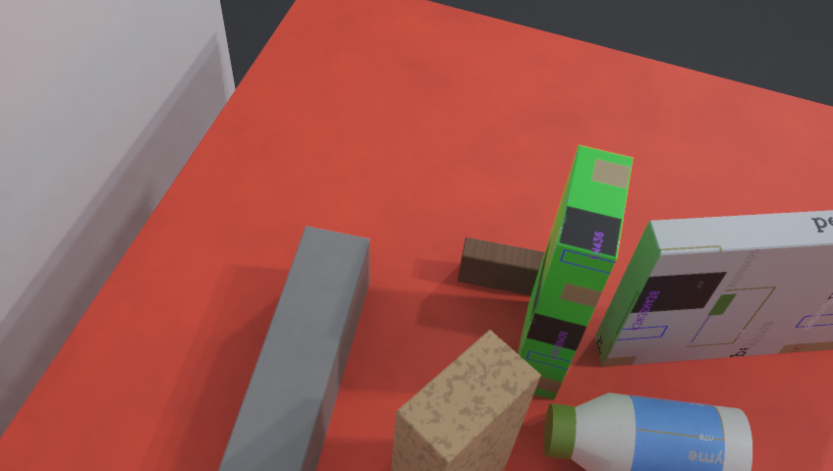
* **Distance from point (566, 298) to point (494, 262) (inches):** 5
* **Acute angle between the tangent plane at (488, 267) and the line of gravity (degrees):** 0
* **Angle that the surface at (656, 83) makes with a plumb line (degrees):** 90
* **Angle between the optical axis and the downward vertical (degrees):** 36
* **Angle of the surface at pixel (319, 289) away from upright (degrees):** 90
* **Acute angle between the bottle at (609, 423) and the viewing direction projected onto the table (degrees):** 88
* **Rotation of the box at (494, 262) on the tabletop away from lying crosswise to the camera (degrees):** 11
